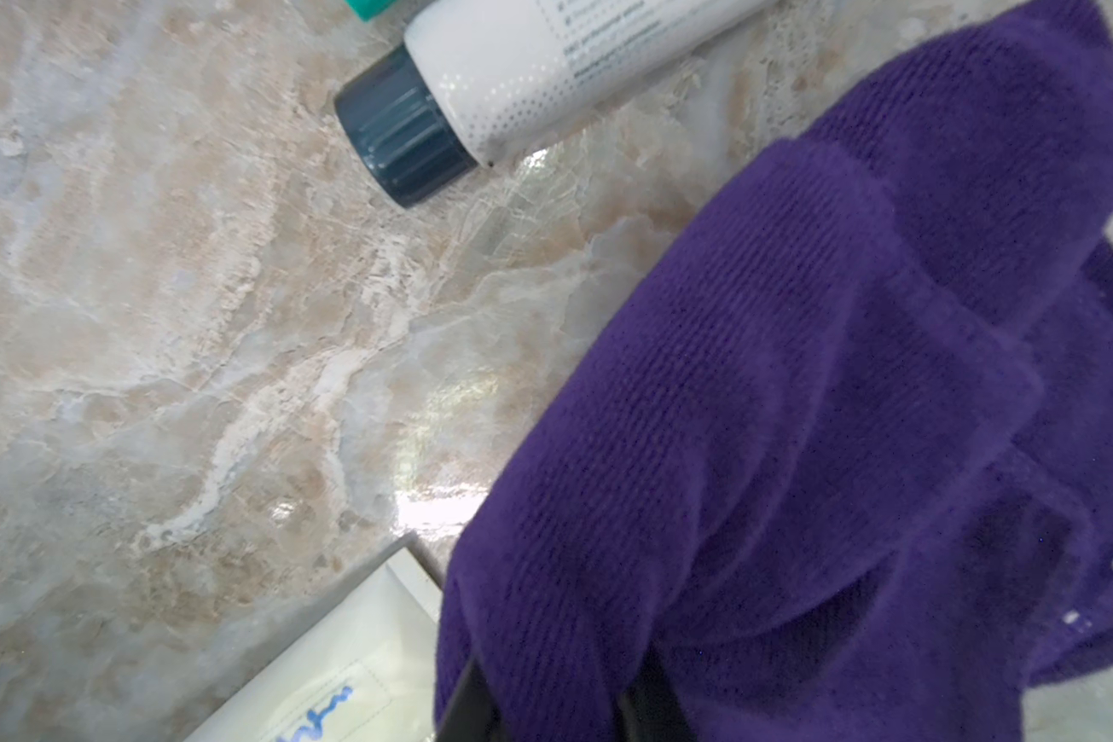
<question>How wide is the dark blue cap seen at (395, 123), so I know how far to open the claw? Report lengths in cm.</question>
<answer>1.9 cm</answer>
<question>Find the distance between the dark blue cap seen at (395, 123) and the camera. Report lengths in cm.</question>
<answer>11.3 cm</answer>
